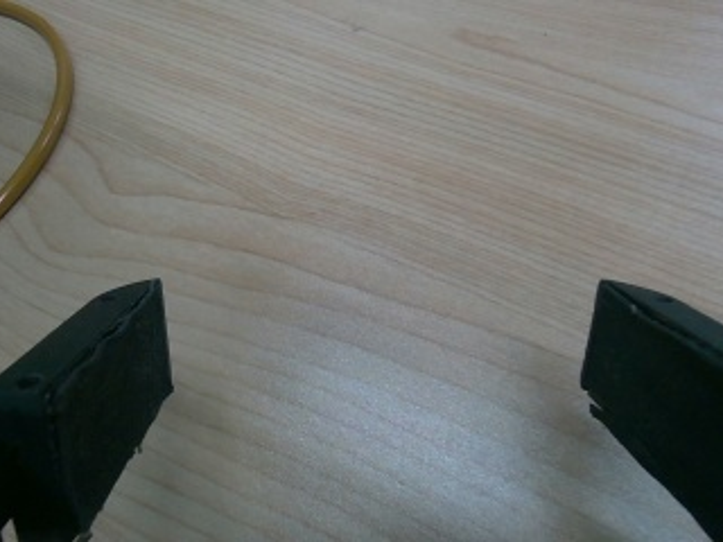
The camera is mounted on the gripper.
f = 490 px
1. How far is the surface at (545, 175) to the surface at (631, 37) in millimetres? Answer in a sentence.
That's roughly 67 mm.
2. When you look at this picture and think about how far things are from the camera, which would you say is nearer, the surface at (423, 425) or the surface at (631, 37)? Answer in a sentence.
The nearer one is the surface at (423, 425).
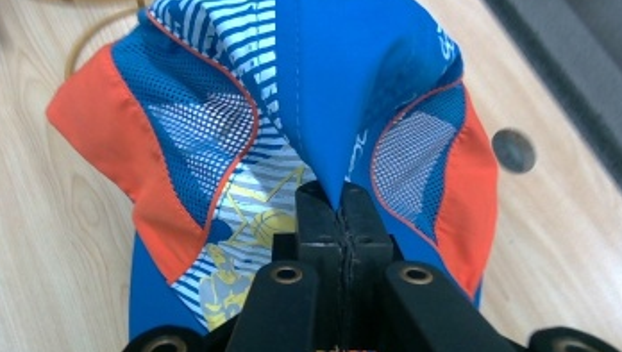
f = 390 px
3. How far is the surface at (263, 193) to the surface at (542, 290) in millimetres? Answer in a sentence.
That's roughly 327 mm.
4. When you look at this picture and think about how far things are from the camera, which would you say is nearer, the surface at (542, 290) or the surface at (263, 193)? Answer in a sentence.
The nearer one is the surface at (263, 193).
